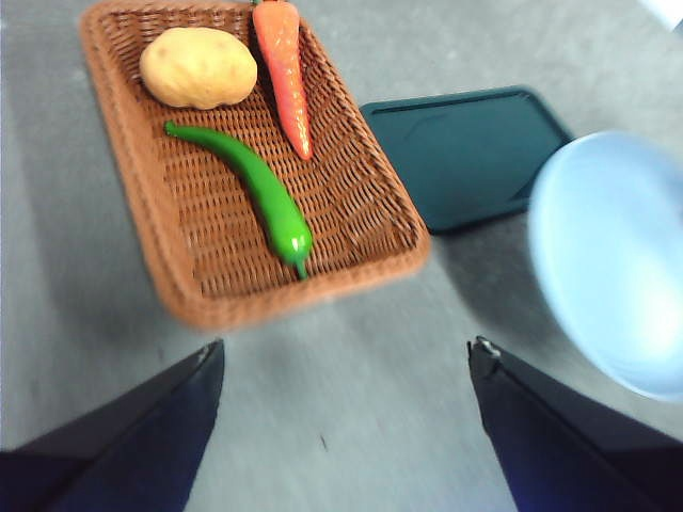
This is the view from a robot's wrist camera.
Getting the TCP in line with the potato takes 119 mm left and 77 mm up.
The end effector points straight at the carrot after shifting 55 mm left and 76 mm up.
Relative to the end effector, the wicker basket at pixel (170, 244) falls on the left.
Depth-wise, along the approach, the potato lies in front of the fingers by 296 mm.
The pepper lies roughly 264 mm from the fingertips.
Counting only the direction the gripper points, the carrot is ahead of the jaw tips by 334 mm.
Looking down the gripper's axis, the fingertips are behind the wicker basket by 172 mm.
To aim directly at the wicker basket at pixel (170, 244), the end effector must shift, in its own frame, down.
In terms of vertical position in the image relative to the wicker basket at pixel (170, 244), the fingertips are further down.
